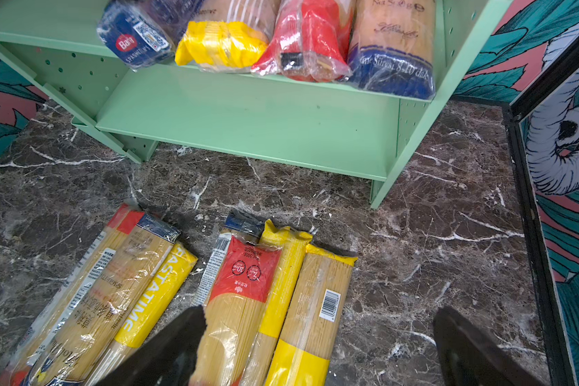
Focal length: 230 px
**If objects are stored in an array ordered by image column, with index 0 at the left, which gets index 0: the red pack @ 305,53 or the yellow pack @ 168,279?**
the yellow pack

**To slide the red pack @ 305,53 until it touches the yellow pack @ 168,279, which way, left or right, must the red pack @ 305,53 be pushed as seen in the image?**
left

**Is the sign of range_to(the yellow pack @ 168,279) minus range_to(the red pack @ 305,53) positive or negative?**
positive

